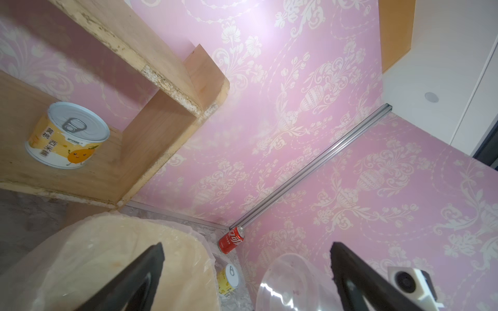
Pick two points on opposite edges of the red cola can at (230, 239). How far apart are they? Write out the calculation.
Real size ≈ 12.3 cm
Edges: (220, 249), (242, 230)
Size in the image = √((242 − 220)² + (249 − 230)²) = 29 px
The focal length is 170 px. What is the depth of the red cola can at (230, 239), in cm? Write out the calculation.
Depth = focal length × real size ÷ size in the image = 170 × 12.3 ÷ 29 = 72.1 cm
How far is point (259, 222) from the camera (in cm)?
92.1
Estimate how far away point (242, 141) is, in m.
0.624
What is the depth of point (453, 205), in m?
0.571
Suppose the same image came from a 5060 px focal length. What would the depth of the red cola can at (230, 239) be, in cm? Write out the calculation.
Depth = focal length × real size ÷ size in the image = 5060 × 12.3 ÷ 29 = 2146.1 cm
